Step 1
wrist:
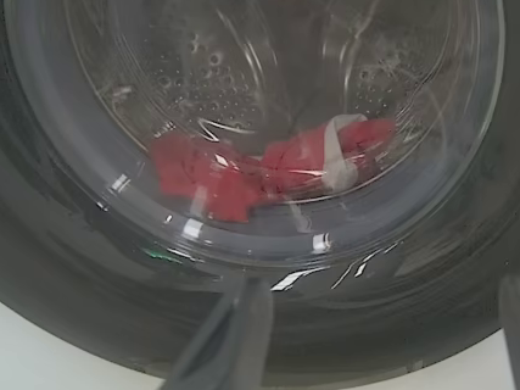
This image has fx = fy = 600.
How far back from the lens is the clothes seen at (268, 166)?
roughly 51.3 cm
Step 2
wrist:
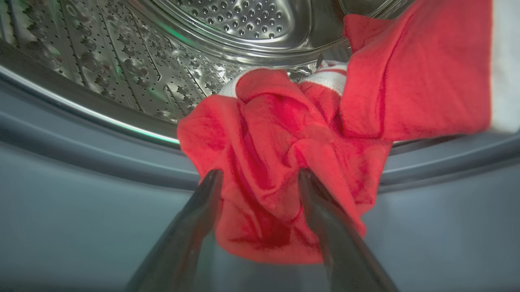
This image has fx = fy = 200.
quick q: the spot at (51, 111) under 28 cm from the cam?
yes
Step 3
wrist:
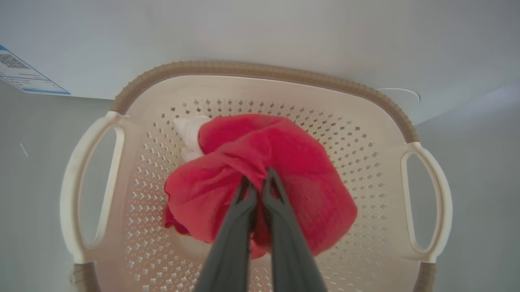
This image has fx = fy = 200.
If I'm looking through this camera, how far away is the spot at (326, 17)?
roughly 16.4 cm
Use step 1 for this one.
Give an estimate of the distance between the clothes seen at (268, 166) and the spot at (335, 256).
roughly 10.3 cm
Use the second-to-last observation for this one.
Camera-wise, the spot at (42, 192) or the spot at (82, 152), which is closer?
the spot at (42, 192)
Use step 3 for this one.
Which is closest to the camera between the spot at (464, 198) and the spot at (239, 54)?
the spot at (239, 54)
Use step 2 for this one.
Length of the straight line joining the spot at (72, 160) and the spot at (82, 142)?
roughly 1.3 cm
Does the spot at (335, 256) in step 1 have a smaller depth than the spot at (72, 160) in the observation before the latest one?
no
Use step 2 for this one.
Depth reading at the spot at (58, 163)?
roughly 11.0 cm
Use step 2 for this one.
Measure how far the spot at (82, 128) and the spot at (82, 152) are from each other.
roughly 1.7 cm
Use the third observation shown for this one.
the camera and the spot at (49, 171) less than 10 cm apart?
no
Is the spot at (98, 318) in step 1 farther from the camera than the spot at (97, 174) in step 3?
yes
